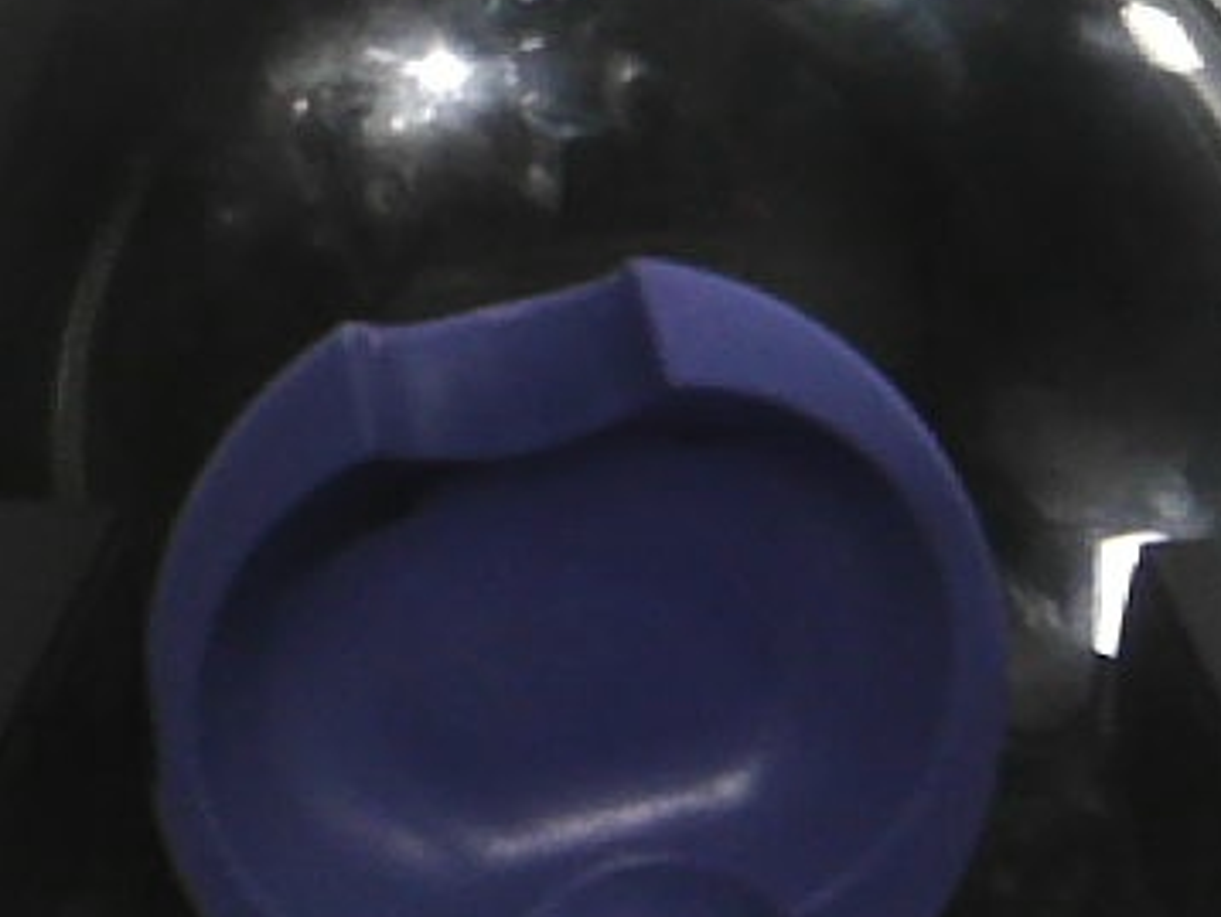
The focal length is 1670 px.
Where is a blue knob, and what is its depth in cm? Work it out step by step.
Pixel: (578, 703)
Edges: (154, 786), (1000, 586)
Size in the image = sqrt((1000 - 154)^2 + (786 - 586)^2) = 869 px
Real size: about 6.0 cm
Depth = focal length * real size / size in the image = 1670 * 6.0 / 869 = 11.5 cm
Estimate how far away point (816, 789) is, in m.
0.12
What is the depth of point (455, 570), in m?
0.12
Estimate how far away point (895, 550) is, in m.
0.12
